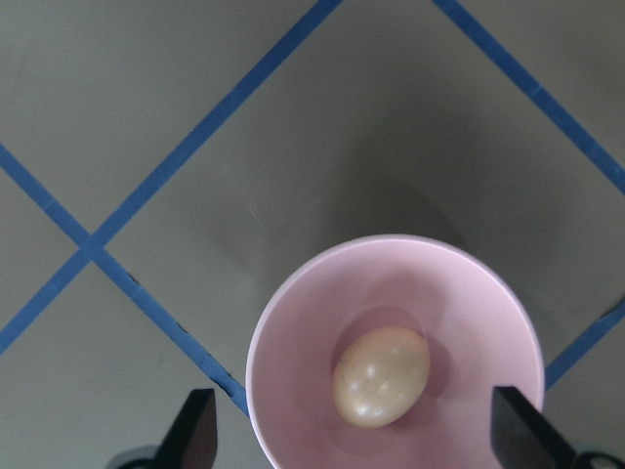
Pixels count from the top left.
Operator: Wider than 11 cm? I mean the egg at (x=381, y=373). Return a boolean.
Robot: False
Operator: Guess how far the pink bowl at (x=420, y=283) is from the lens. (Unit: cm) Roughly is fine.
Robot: 24
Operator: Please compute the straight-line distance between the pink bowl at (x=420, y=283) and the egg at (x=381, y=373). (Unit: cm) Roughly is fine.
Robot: 5
